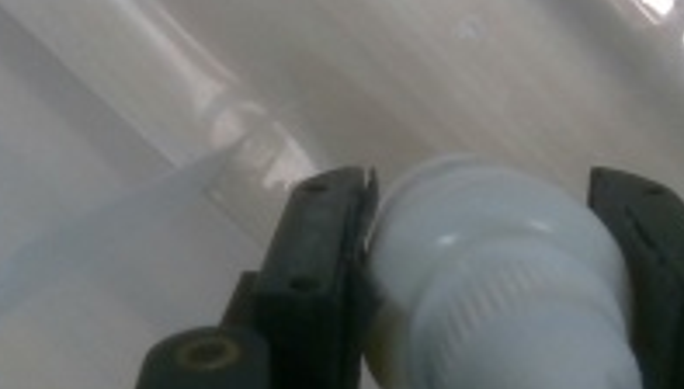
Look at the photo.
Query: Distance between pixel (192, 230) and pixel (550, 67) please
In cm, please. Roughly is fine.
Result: About 9 centimetres apart.
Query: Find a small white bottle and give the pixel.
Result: (505, 317)
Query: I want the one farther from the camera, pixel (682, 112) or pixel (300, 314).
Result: Pixel (682, 112) sits farther back.
